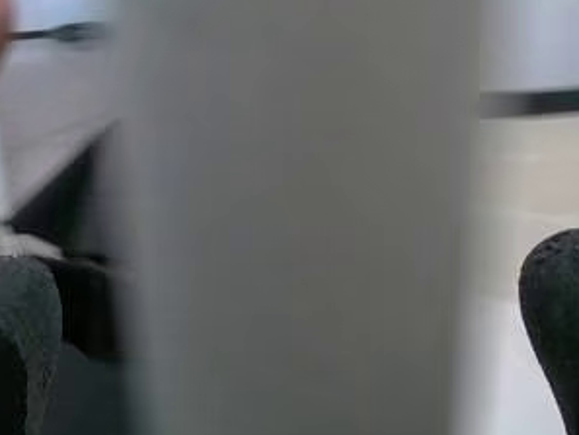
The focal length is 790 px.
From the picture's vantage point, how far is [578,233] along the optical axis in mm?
101

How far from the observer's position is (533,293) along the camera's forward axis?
3.97 inches

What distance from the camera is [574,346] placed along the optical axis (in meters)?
0.091

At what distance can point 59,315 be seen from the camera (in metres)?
0.101
